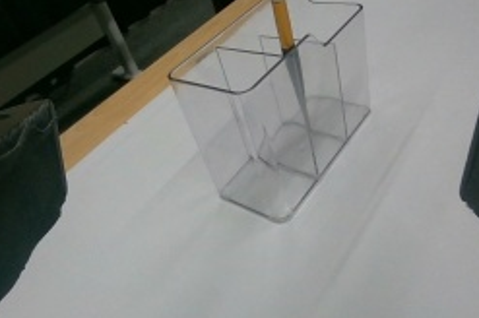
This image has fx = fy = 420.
The true width of the organizer is 13.4 centimetres.
From the viewpoint of this photo, the organizer is 22.6 centimetres away.
